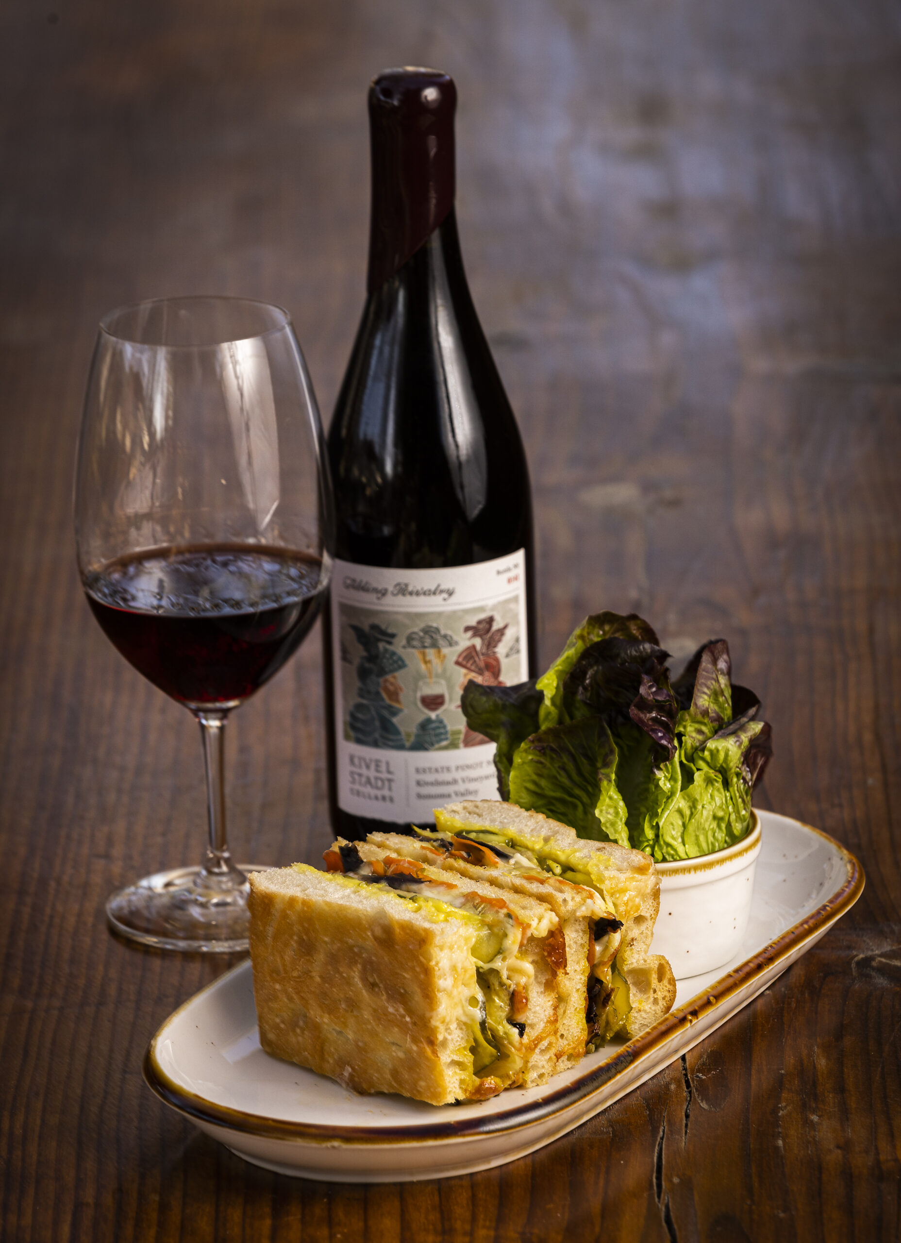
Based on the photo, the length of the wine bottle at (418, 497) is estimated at 29.8 centimetres.
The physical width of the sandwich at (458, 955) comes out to 8.8 centimetres.
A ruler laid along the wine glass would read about 23.8 centimetres.
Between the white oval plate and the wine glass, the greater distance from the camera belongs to the wine glass.
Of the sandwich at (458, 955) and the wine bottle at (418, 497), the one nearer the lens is the sandwich.
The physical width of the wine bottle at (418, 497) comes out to 7.6 centimetres.
